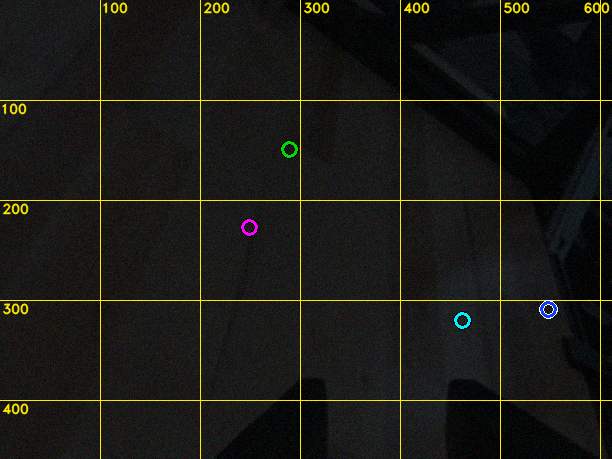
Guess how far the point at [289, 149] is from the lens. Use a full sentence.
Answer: The point at [289, 149] sits 475 mm from the camera.
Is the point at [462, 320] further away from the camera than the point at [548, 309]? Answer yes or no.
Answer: No.
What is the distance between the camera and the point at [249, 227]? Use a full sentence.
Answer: The point at [249, 227] lies at roughly 388 mm from the camera.
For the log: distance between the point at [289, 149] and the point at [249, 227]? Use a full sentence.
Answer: Between the point at [289, 149] and the point at [249, 227], the distance is 102 mm.
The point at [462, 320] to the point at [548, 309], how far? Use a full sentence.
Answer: The segment joining the point at [462, 320] and the point at [548, 309] has a length of 133 mm.
